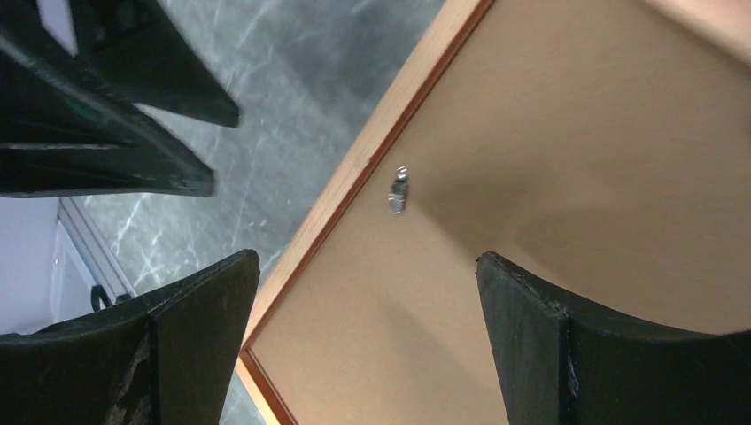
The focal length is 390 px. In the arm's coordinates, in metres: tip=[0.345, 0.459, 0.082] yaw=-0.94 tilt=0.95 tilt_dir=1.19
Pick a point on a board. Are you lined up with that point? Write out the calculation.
Board: pixel (576, 159)
Spot straight below the gripper: (438, 238)
Offset right in the image ≈ 0.061 m
Offset up in the image ≈ 0.039 m
Image right, in the arm's axes = (cos(yaw), sin(yaw)) = (cos(-0.94), sin(-0.94)) = (0.590, -0.808)
Image up, in the arm's axes = (-sin(yaw), cos(yaw)) = (0.808, 0.590)
Move = offset right × image right + offset up × image up = 0.061 × (0.590, -0.808) + 0.039 × (0.808, 0.590) = (0.068, -0.026) m
Goal = tip + move = (0.345, 0.459) + (0.068, -0.026) = (0.413, 0.433) m
Distance to move = √(0.068² + (-0.026)²) = 0.073 m
Lined up (within 0.02 m)? 0.073 ≥ 0.02, so no
